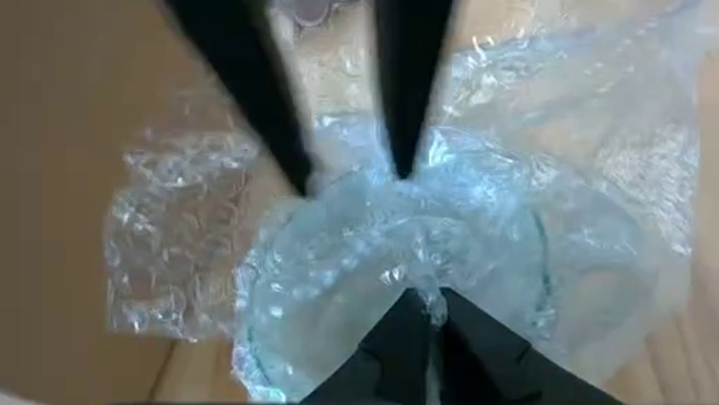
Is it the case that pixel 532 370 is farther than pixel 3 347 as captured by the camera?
No

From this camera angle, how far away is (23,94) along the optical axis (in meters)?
0.209

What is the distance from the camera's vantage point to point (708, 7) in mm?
268

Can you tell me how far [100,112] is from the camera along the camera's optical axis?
9.57 inches

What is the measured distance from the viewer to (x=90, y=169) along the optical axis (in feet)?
0.774

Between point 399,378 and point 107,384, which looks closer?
point 399,378

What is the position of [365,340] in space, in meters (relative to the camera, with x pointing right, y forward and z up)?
(0.001, 0.076, -0.023)

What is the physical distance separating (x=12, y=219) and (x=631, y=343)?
0.263m

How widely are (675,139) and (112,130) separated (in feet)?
0.952

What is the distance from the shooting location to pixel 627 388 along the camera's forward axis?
16.8 cm

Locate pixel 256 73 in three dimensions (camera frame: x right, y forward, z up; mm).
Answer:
(-15, 69, 19)

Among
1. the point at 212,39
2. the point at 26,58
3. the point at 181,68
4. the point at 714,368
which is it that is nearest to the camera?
the point at 212,39

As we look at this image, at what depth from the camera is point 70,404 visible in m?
0.221

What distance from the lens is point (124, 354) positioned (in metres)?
0.245

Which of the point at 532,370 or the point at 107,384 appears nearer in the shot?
the point at 532,370

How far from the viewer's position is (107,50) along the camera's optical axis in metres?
0.250

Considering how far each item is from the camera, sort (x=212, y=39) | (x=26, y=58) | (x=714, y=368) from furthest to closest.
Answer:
(x=26, y=58) → (x=714, y=368) → (x=212, y=39)

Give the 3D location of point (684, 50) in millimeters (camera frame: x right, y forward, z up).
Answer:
(187, 257, 88)

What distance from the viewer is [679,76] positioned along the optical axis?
0.814ft

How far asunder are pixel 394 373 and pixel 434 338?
0.090 feet

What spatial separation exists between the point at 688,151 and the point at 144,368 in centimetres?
30.6

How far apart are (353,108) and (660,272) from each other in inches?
8.76

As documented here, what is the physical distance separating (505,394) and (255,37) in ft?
0.189
